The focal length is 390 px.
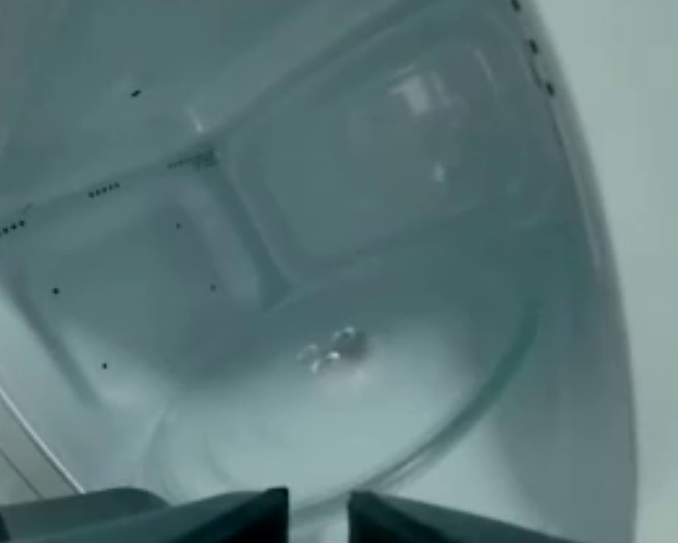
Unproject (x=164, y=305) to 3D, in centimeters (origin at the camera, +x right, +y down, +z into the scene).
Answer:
(-14.2, 2.7, 30.1)

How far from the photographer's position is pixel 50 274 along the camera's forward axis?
0.22 meters

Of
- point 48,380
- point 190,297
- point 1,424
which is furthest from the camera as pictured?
point 190,297

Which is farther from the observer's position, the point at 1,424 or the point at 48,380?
the point at 48,380

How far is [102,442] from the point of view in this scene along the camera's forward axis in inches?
8.58

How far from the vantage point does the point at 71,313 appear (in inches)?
9.14

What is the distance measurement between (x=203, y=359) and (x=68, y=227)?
0.483 ft

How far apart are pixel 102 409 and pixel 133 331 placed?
0.210 ft

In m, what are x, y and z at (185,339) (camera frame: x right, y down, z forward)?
(-0.127, 0.055, 0.306)

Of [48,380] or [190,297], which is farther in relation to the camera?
[190,297]

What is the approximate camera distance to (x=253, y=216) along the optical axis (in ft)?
1.24

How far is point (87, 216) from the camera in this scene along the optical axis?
25.1 centimetres

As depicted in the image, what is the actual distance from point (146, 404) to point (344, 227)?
0.22 meters

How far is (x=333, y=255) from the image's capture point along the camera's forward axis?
1.215 feet

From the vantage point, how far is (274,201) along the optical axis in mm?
361

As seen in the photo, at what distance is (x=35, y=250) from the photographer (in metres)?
0.21

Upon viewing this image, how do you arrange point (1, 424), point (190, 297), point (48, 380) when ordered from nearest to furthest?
point (1, 424) → point (48, 380) → point (190, 297)

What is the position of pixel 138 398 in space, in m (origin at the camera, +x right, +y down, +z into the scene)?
(-0.144, 0.091, 0.254)

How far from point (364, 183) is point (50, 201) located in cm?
23.5

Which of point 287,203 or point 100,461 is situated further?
point 287,203

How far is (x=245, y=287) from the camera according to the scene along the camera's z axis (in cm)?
37.1

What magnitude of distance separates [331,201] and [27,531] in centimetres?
30.7

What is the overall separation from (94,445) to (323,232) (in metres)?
0.25
